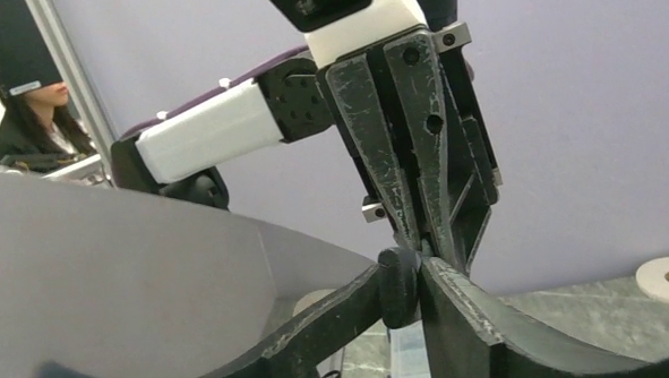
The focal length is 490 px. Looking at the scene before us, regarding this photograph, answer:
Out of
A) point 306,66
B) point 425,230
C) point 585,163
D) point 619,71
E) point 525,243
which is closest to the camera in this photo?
point 425,230

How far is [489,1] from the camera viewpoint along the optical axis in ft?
2.25

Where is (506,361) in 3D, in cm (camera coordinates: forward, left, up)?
(7.3, -2.6, -2.6)

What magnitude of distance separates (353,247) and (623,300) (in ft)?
1.45

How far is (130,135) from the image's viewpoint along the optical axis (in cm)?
48.0

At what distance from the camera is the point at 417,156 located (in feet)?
0.74

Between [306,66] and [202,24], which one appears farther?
[202,24]

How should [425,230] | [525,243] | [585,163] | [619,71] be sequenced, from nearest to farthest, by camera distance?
[425,230], [619,71], [585,163], [525,243]

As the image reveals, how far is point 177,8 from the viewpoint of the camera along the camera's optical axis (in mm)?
725

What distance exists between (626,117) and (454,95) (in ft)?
2.01

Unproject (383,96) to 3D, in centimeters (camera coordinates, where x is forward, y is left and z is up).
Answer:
(23.7, -2.3, 4.4)

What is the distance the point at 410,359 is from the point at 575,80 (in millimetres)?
474

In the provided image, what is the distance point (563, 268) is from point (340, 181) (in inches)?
16.45

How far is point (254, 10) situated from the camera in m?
0.72

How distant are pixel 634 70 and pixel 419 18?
0.61 metres

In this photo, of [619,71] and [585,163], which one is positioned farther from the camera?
[585,163]

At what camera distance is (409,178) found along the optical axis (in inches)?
8.98

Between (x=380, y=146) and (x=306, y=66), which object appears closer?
(x=380, y=146)

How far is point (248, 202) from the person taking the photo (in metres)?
0.85

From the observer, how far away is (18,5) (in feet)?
3.06

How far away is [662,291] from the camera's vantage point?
745mm

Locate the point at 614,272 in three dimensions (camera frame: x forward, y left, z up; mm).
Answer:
(840, -486, -145)

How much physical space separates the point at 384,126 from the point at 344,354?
65.2cm
